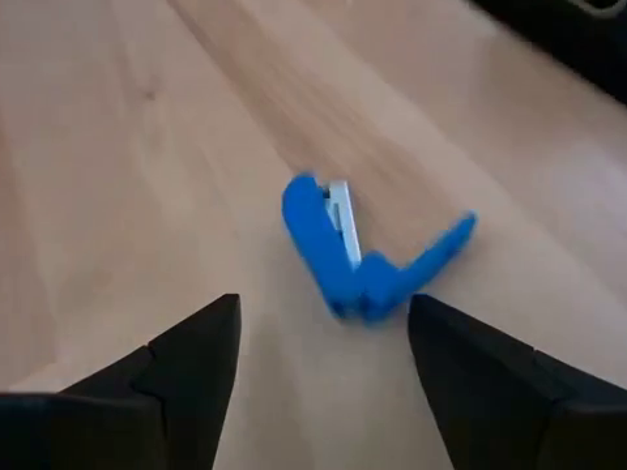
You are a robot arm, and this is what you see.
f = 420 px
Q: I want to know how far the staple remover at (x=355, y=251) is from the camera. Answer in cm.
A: 12.8 centimetres.
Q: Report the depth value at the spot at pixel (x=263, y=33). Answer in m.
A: 0.193 metres.
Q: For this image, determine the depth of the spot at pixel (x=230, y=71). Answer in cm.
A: 18.5 centimetres.
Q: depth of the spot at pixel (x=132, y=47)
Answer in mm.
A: 205 millimetres.
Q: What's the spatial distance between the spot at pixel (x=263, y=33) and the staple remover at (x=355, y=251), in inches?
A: 4.8 inches.
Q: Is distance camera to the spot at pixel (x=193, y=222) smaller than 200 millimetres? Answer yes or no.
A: Yes.
